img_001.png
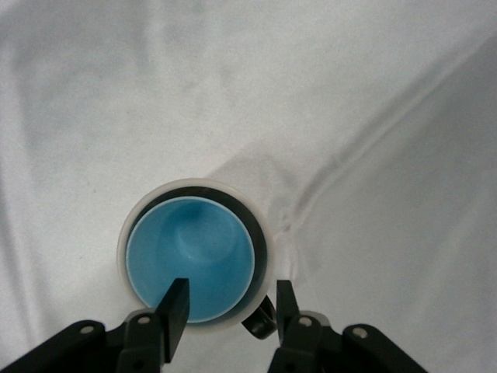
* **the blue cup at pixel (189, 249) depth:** 244 millimeters
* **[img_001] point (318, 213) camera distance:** 264 millimeters
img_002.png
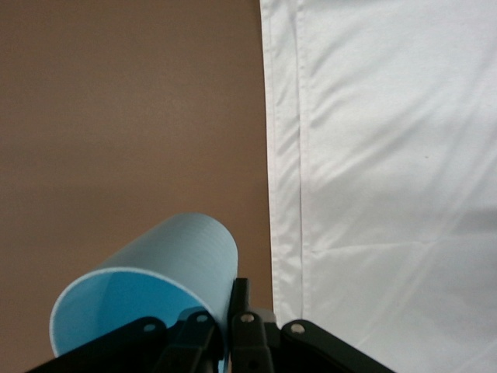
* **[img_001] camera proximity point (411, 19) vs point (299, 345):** point (299, 345)
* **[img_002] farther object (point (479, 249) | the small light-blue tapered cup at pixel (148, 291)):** point (479, 249)
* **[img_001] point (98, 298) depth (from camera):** 262 millimeters
